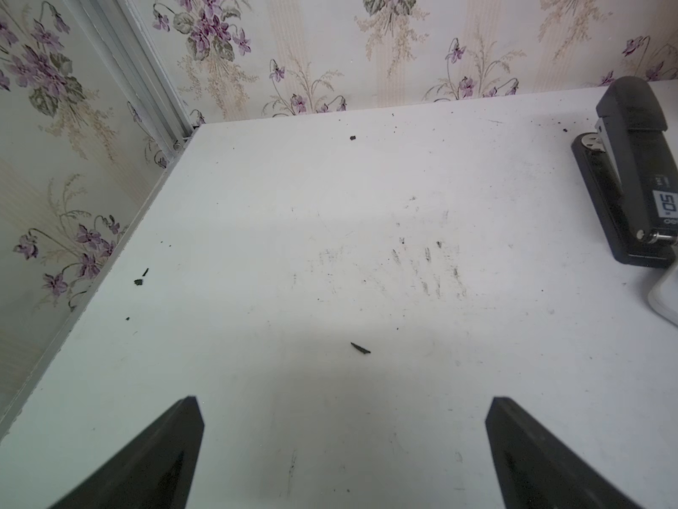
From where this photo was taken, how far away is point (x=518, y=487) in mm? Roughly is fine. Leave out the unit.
78
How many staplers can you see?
Just one.
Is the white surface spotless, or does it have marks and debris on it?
It is scuffed, with dark marks and small bits of debris on it.
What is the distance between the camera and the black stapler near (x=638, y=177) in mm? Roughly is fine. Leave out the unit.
186
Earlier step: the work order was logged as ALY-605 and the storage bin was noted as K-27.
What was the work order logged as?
The work order was logged as ALY-605.
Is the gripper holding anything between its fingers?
No, nothing.
